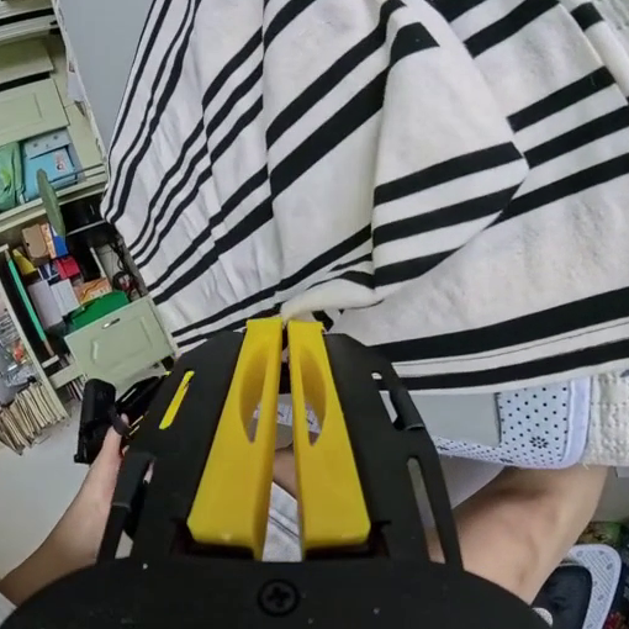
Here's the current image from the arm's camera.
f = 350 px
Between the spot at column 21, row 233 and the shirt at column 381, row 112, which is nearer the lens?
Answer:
the shirt at column 381, row 112
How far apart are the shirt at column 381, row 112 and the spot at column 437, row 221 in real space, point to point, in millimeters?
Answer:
approximately 65 millimeters
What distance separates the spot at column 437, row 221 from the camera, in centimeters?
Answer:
approximately 16.0 centimeters
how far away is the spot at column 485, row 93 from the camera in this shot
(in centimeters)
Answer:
approximately 13.2 centimeters
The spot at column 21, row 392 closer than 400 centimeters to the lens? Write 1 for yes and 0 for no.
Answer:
1
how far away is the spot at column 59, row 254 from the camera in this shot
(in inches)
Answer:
approximately 74.5 inches
